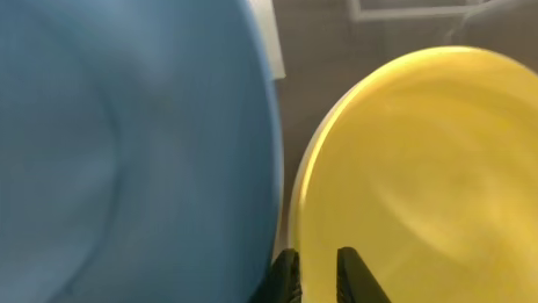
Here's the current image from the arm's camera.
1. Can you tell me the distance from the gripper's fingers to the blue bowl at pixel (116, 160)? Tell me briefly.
The gap is 7.9 centimeters.
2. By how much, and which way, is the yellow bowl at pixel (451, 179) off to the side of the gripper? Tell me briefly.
Best guess: 5.3 centimeters right.
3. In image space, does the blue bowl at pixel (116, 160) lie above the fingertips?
Yes.
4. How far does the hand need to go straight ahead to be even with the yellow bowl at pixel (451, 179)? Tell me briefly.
Close to 5.7 centimeters.
